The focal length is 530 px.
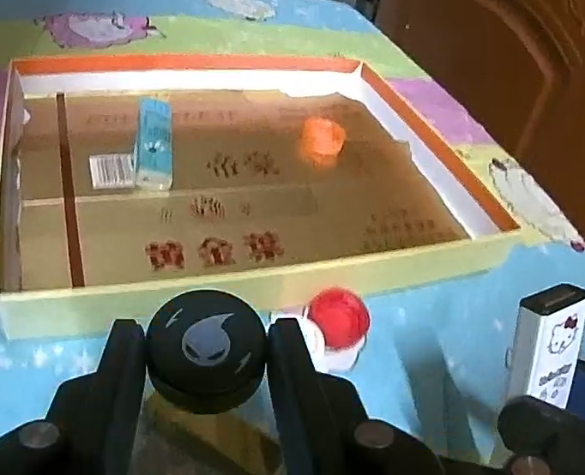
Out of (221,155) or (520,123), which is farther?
(520,123)

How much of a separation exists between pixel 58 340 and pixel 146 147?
0.447 ft

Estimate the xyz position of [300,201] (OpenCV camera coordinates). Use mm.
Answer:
(5, -22, 329)

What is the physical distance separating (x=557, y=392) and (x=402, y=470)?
0.344ft

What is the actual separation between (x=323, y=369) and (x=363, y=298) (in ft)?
0.17

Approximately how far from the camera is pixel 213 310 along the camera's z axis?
12.6 centimetres

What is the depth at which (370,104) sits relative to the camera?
17.42 inches

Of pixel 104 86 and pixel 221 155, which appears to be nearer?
pixel 221 155

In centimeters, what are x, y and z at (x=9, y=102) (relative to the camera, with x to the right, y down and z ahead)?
(-18.1, -8.6, 29.6)

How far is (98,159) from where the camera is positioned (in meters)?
0.31

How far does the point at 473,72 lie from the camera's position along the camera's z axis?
2.929 ft

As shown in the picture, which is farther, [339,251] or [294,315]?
[339,251]

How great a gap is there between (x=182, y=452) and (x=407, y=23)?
1114 mm

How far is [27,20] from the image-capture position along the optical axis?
0.47 meters

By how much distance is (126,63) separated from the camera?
1.211 ft

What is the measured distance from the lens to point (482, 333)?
0.938 feet

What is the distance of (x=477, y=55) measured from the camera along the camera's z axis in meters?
0.88
